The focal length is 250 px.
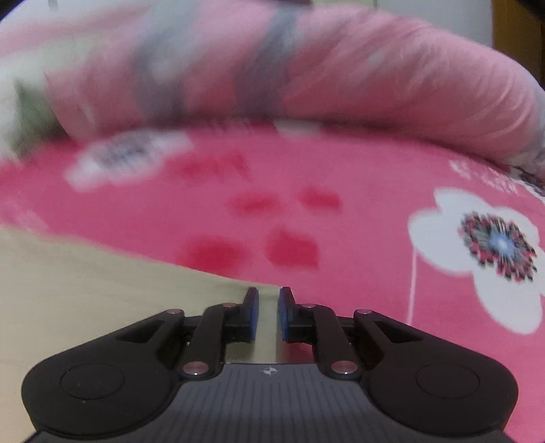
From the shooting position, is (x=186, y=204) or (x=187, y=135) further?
(x=187, y=135)

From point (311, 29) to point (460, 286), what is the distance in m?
0.443

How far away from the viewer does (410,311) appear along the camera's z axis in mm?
154

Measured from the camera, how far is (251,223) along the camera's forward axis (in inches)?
9.77

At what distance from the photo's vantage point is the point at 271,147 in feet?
1.370

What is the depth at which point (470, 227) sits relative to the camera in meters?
0.223

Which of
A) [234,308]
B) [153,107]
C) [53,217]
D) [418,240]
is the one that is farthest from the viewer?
[153,107]

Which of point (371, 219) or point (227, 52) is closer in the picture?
point (371, 219)

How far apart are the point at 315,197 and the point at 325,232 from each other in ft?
0.211

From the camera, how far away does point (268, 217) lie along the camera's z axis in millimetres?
256

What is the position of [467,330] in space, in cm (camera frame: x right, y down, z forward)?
(13.9, 6.8, 13.0)

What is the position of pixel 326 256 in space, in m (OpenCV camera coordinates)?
(0.046, 0.018, 0.208)

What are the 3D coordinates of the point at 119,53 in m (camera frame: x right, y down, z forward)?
(-0.330, -0.394, 0.372)

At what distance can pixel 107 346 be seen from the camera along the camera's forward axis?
0.057m

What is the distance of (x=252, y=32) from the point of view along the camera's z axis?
1.176 ft

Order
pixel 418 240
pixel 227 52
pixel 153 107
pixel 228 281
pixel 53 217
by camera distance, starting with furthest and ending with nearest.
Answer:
pixel 153 107 → pixel 227 52 → pixel 53 217 → pixel 418 240 → pixel 228 281

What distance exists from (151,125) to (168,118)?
50mm

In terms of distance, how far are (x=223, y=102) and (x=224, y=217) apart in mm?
304

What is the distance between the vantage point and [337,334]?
7.4cm

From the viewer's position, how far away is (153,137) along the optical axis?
1.632 feet

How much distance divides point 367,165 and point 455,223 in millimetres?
158

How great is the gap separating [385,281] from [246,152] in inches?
12.21
